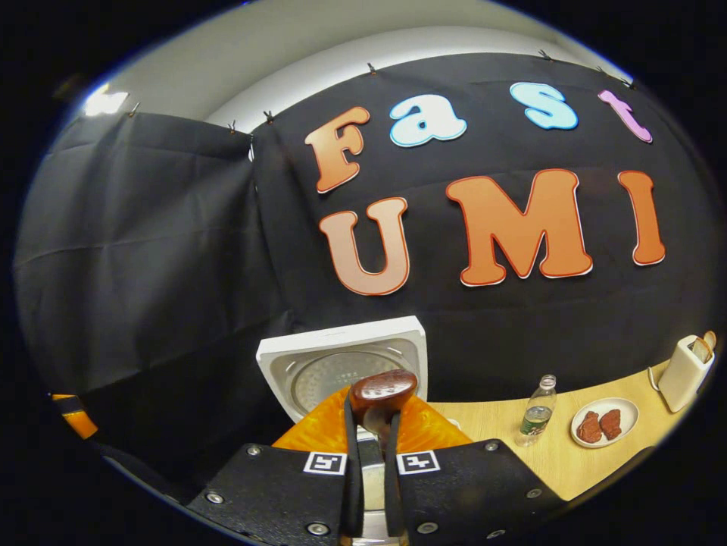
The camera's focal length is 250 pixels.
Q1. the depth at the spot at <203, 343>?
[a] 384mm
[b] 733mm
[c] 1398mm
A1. b

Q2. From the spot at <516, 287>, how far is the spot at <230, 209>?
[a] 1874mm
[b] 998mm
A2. b

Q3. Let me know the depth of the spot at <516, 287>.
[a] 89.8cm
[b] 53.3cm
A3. b

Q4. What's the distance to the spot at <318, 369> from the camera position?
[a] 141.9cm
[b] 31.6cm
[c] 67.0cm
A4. b

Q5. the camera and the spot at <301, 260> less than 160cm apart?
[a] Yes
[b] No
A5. a

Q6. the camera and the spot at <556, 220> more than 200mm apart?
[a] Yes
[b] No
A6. a

